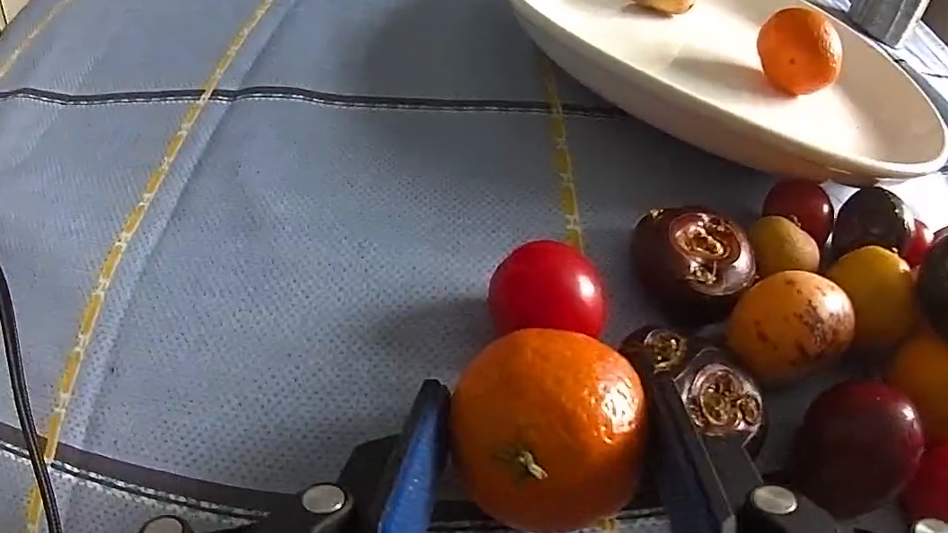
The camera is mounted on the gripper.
**If a push sent the orange @ (547,411) sliding away from the tan round fruit @ (791,321), which direction would it head from the camera's viewpoint, right or left?
A) left
B) right**
A) left

**If you cut out the orange @ (547,411) and the tan round fruit @ (791,321) and pasted them in a row reversing their left-to-right order, which would be leftmost, the orange @ (547,411) or the tan round fruit @ (791,321)?
A) the tan round fruit
B) the orange**
A) the tan round fruit

